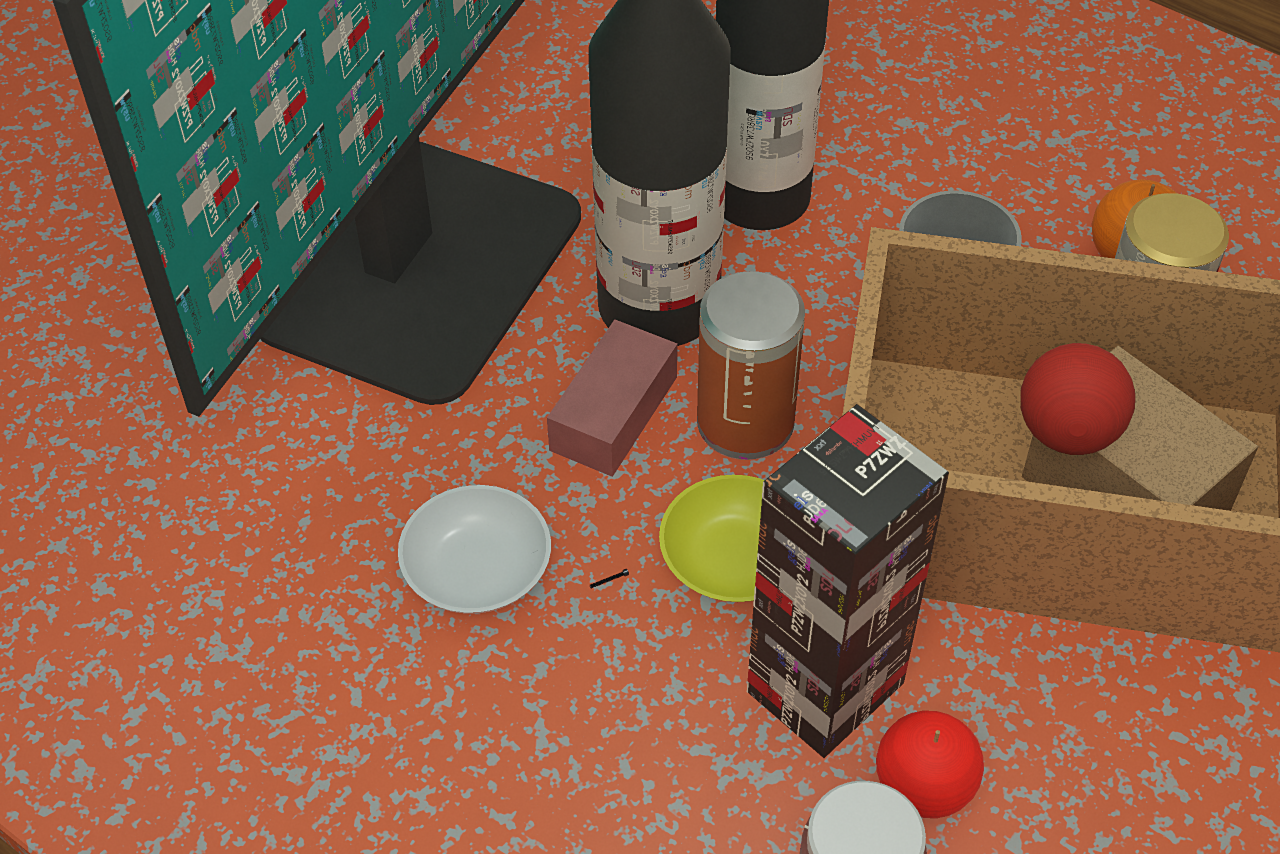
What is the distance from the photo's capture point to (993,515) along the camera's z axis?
1078mm

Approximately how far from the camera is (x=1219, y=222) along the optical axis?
3.904 feet

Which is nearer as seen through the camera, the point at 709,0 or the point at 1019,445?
the point at 1019,445

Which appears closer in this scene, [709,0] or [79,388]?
[79,388]

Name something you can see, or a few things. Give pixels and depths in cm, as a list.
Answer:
- bowl [474, 549]: 118.0 cm

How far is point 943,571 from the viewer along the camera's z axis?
1133mm

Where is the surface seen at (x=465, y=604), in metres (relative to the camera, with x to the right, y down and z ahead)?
(-0.110, 0.112, 1.150)

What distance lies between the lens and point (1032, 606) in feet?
3.75

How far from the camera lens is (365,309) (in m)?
1.30

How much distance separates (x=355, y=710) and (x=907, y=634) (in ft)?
1.10

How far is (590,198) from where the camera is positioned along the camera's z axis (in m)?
1.38

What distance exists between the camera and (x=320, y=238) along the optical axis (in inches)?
45.75

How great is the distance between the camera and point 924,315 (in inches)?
48.46

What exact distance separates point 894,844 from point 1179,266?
446mm

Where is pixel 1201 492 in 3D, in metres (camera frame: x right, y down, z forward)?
(0.341, 0.040, 1.113)

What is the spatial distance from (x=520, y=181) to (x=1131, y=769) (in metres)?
0.62

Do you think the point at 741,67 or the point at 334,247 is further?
the point at 334,247

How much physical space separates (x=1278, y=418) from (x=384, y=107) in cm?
63.0
